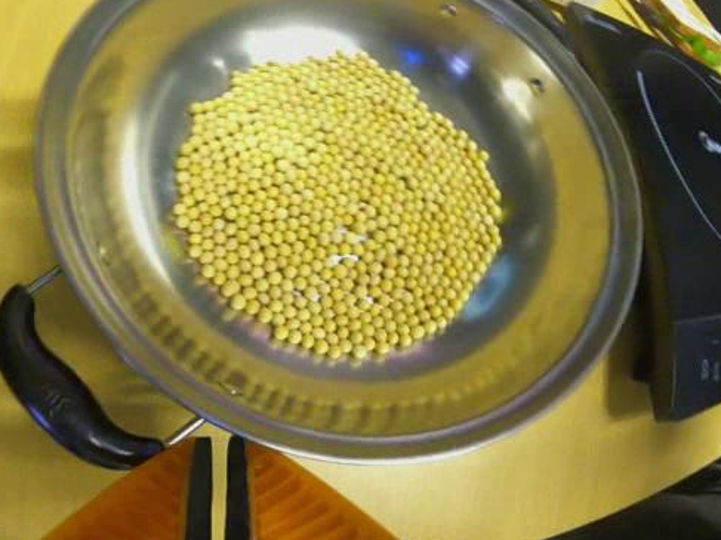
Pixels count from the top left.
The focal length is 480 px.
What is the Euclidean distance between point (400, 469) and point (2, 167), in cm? 27 cm
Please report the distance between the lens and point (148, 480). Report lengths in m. 0.11 m
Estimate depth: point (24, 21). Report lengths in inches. 8 in
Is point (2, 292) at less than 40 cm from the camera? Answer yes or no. Yes
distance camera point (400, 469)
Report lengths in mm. 225 mm
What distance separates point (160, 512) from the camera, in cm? 9 cm
